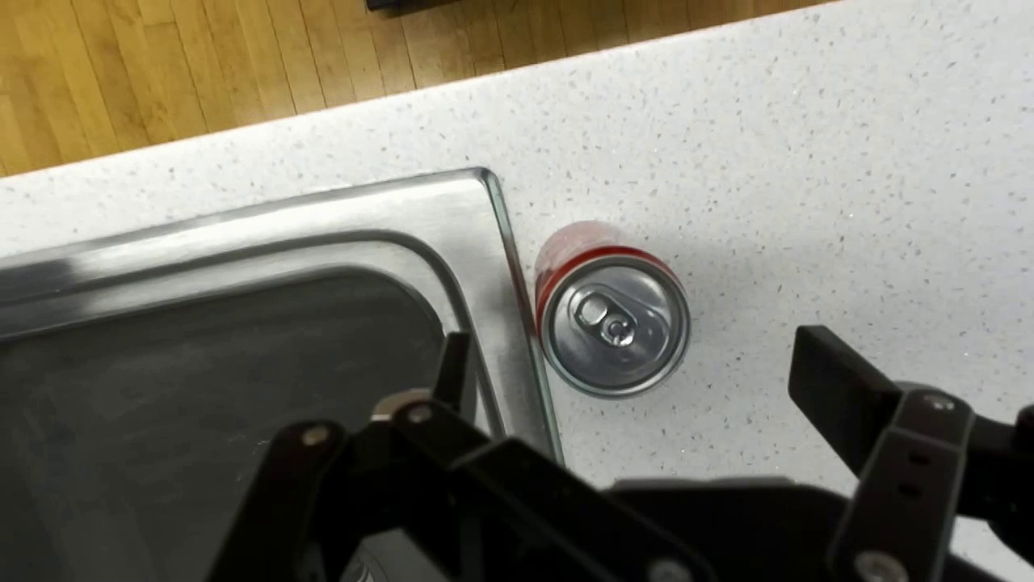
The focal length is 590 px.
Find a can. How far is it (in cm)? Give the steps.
Position in the image: (611, 309)
Endpoints: (535, 311), (687, 306)
Size in the image = sqrt((687 - 535)**2 + (311 - 306)**2) = 152 px
Actual size ~ 5.4 cm
Distance = focal length * actual size / size in the image = 590 * 5.4 / 152 = 21.0 cm
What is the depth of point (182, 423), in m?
0.471
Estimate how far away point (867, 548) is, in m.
0.073
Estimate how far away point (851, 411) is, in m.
0.132
